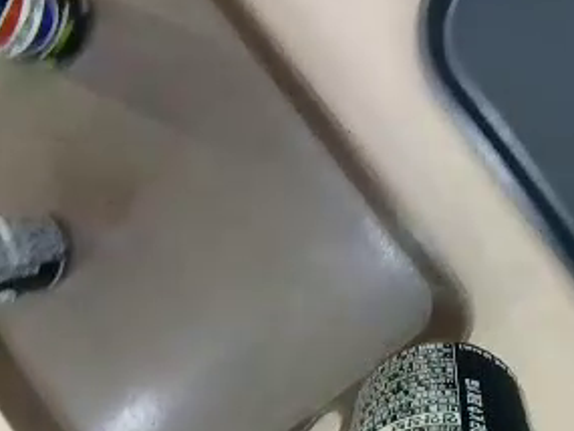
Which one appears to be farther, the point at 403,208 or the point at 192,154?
the point at 192,154

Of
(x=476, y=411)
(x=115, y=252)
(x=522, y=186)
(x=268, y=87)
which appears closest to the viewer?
(x=476, y=411)

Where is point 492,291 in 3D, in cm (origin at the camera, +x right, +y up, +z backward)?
(10.9, -3.9, -37.6)

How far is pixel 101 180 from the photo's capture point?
43.8cm

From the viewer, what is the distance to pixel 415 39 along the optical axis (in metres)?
0.378

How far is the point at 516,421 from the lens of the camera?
0.148 metres

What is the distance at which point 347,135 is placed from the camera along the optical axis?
1.288 feet

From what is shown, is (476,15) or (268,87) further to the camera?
(268,87)

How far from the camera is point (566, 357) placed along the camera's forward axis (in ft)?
1.198

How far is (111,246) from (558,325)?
0.265 m

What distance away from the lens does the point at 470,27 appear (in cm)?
36.8

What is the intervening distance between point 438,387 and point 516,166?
23.2 cm

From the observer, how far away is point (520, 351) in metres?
0.374

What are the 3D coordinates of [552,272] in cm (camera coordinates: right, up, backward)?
(13.9, -2.9, -36.5)

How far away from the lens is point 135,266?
43.6 cm

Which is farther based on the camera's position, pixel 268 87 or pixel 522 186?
pixel 268 87

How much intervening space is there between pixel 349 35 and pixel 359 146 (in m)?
0.061

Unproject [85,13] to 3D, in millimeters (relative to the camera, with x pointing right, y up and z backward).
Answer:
(-126, 125, -430)

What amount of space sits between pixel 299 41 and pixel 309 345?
169 mm

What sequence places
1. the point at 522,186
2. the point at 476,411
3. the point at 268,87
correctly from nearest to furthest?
the point at 476,411, the point at 522,186, the point at 268,87

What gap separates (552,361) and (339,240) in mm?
134

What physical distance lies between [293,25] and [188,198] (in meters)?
0.114

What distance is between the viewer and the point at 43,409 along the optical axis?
0.464 metres
